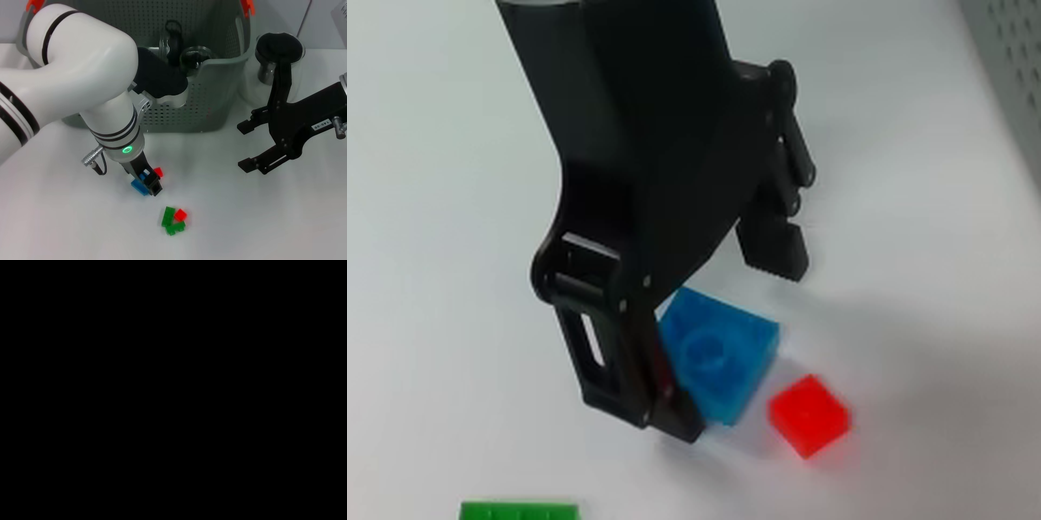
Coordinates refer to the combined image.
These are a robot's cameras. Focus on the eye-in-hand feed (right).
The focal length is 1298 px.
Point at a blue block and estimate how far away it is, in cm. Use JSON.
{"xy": [715, 355], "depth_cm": 36.8}
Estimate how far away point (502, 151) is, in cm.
45.0
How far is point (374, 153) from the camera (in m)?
0.461
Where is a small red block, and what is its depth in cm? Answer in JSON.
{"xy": [812, 415], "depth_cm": 35.2}
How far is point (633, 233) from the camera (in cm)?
29.2
